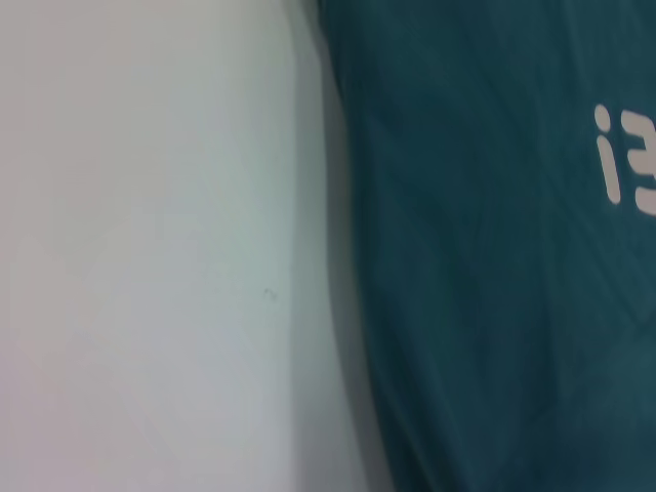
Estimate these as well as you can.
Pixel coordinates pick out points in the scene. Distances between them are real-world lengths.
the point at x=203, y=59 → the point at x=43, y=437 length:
13 centimetres
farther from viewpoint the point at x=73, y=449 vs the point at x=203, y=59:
The point at x=203, y=59
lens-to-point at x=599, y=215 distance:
28 centimetres
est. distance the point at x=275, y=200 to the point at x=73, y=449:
10 centimetres
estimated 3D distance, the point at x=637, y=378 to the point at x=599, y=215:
7 centimetres
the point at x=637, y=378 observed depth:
26 centimetres
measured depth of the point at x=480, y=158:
25 centimetres
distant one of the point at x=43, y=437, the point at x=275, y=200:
The point at x=275, y=200
